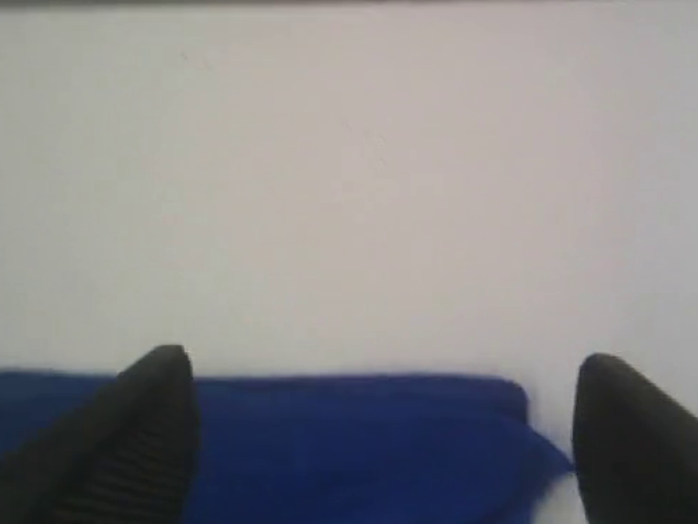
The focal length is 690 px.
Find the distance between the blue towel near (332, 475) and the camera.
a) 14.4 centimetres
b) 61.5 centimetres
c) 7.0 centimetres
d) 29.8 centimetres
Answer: d)
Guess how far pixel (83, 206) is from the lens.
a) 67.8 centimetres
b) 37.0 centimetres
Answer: b)
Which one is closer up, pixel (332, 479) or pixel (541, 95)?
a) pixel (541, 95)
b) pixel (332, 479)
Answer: b)
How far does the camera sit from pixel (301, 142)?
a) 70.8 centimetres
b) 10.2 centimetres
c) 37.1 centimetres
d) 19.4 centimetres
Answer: c)
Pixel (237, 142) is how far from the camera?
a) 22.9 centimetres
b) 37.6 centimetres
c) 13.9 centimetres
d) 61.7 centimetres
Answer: b)
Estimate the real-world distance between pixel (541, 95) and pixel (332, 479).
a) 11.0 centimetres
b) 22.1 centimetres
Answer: b)
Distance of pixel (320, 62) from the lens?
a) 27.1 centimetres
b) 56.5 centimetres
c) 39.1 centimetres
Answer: c)
